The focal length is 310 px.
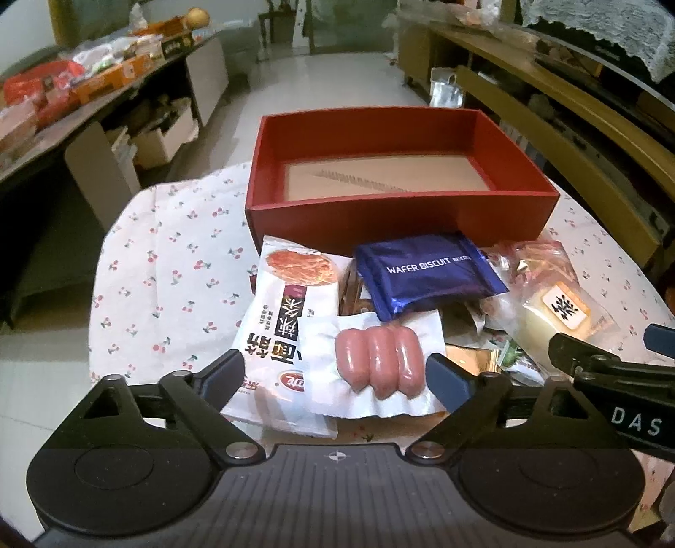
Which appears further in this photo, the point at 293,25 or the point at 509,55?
the point at 293,25

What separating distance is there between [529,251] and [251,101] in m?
1.466

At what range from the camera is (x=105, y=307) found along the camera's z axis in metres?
0.248

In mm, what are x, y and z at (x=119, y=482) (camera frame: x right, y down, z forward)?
(-42, 38, 40)

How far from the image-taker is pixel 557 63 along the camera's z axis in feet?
1.651

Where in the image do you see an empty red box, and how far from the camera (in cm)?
(396, 219), 24.8 cm

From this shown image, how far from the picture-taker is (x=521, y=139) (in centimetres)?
58.7

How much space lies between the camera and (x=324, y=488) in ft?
0.159

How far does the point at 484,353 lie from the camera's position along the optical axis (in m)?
0.213

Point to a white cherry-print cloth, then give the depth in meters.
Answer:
(169, 269), 0.284 meters

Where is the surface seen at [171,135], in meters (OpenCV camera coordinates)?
(-0.444, -0.394, 0.692)

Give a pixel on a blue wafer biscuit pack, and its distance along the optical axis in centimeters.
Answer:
(425, 273), 21.7 centimeters

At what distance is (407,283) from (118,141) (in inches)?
25.67

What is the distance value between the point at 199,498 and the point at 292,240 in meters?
0.225

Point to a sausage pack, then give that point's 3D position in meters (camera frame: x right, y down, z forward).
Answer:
(379, 363), at (0.024, 0.045, 0.172)

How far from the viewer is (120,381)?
76mm

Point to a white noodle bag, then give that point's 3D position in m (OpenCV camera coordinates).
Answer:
(283, 325), at (-0.033, 0.026, 0.191)

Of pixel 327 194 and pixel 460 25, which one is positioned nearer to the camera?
pixel 327 194

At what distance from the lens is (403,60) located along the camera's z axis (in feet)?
3.986

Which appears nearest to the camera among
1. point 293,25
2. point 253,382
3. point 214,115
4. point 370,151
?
point 253,382

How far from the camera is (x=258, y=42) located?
1.312m

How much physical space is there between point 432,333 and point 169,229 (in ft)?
0.958

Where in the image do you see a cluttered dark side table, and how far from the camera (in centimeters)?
(105, 96), 40.7 centimeters
